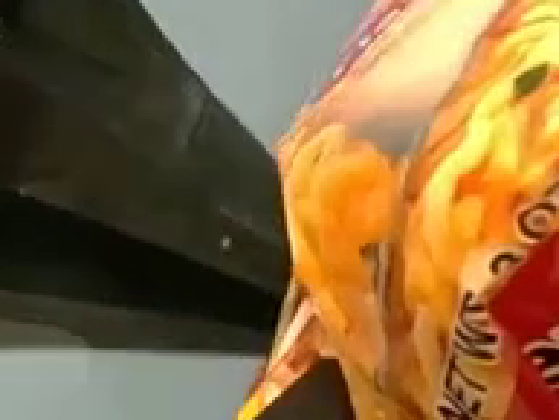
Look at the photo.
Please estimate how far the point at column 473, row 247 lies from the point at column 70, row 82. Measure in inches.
The distance is about 2.7 in.
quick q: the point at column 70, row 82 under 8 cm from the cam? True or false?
false
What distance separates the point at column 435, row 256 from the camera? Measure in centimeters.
Looks like 7.7 cm.
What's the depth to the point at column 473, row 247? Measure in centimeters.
Its depth is about 7.4 cm.
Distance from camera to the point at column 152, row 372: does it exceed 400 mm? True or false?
false
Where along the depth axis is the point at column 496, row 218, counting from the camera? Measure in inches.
Around 2.8 in.
